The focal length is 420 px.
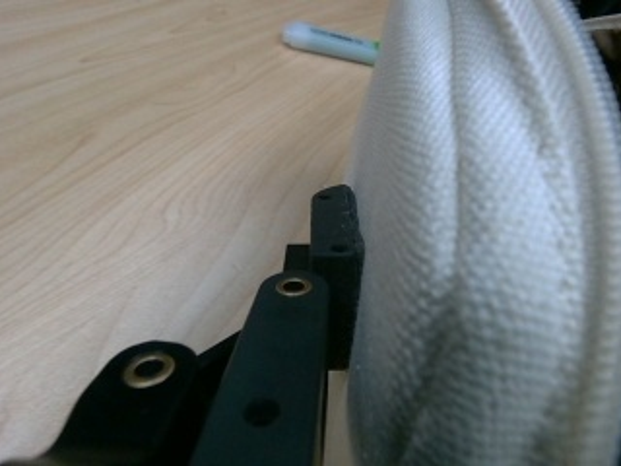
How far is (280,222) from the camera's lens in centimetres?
23.8

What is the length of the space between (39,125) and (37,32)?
0.100 meters

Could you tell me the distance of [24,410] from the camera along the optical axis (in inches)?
6.25

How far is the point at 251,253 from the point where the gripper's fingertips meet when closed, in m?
0.122

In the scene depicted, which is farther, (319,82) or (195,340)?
(319,82)

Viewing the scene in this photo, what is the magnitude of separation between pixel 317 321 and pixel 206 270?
14.9 cm

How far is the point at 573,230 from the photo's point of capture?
0.060 metres

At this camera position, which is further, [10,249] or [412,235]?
[10,249]

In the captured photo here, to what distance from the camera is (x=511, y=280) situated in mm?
59

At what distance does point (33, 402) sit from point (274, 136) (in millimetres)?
193

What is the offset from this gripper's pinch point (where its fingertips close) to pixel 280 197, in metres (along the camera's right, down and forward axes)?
(-0.028, -0.017, 0.143)

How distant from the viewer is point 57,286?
19.0 cm

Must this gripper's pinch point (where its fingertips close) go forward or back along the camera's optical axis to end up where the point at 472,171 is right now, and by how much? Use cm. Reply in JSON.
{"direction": "back", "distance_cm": 4.0}

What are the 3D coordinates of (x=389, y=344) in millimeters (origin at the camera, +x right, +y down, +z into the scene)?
(13, 19, 71)

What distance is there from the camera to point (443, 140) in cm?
7.3

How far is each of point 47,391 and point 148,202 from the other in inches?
3.93

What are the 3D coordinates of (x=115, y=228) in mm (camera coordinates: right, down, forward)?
(-96, -2, 214)

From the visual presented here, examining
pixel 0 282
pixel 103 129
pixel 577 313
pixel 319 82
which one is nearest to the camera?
pixel 577 313

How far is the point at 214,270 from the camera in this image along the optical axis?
0.210 m

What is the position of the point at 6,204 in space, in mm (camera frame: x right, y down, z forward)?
(-146, -14, 210)

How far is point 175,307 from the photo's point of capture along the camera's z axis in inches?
7.66

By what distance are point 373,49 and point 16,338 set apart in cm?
32.4

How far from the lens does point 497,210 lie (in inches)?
2.49

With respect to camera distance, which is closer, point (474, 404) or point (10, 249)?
point (474, 404)

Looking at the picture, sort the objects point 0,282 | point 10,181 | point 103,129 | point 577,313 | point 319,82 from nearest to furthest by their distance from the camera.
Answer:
point 577,313
point 0,282
point 10,181
point 103,129
point 319,82

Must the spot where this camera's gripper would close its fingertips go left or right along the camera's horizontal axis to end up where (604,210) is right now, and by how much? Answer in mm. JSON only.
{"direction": "right", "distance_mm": 33}
